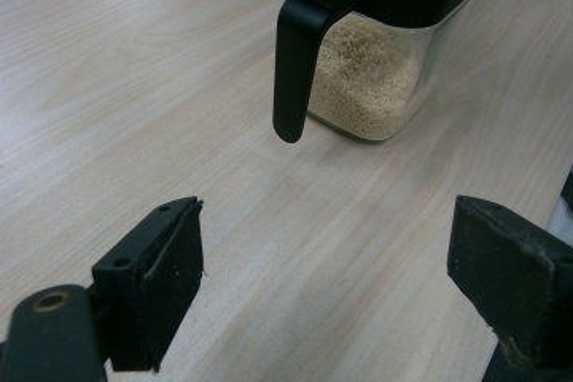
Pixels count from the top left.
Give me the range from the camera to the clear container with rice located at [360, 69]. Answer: Approximately 0.160 m.
